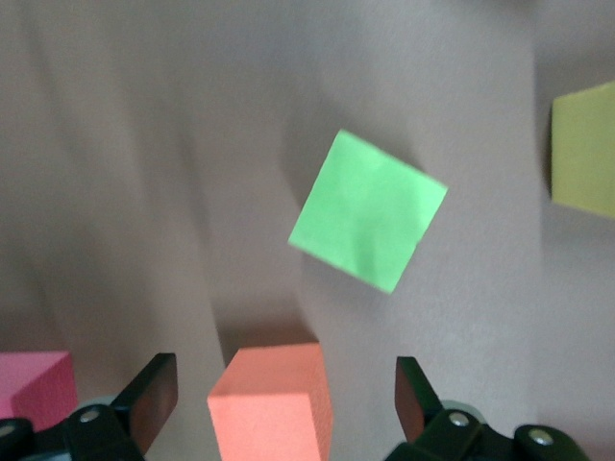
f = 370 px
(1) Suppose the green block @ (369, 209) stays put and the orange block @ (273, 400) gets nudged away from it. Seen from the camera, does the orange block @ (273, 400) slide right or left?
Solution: left
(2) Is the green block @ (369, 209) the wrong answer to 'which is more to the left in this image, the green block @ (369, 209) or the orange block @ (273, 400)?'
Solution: yes
